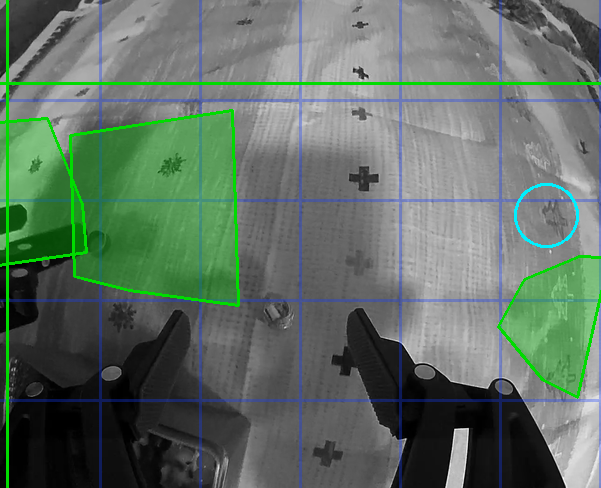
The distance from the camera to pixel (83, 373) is 13 cm.
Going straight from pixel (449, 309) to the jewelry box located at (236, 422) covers 14 cm.
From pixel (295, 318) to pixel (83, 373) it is 14 cm.
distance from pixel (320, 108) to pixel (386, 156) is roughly 7 cm
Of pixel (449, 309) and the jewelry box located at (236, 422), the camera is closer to the jewelry box located at (236, 422).
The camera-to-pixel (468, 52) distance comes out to 26 cm.
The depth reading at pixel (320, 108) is 21 cm.
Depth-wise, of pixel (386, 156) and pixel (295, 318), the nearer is pixel (295, 318).
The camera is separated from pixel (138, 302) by 16 cm.
